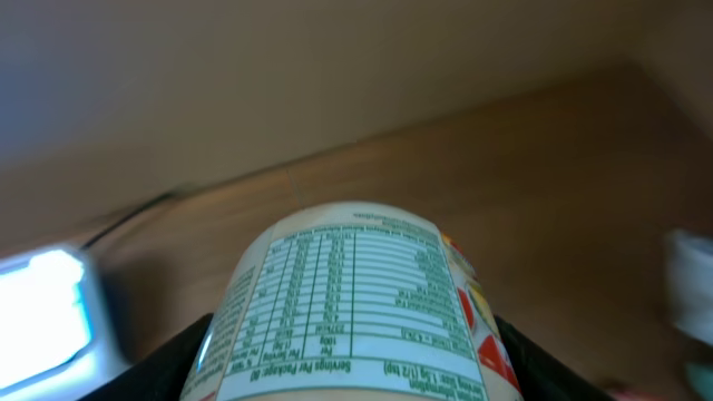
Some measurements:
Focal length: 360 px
In this image, the depth of the point at column 418, row 38 is roughly 0.327 metres.
In this image, the depth of the point at column 638, row 255 is roughly 0.413 metres.
In this image, the depth of the point at column 562, row 103 is roughly 0.501 metres.
In this image, the depth of the point at column 363, row 276 is roughly 0.071 metres.
In this image, the depth of the point at column 140, row 375 is roughly 0.061 metres.
In this image, the depth of the point at column 707, row 148 is roughly 0.484 metres.
Going straight from the point at column 562, row 103 to the point at column 586, row 41 covers 0.084 metres.
The point at column 586, row 41 has a depth from the camera of 0.443 metres.
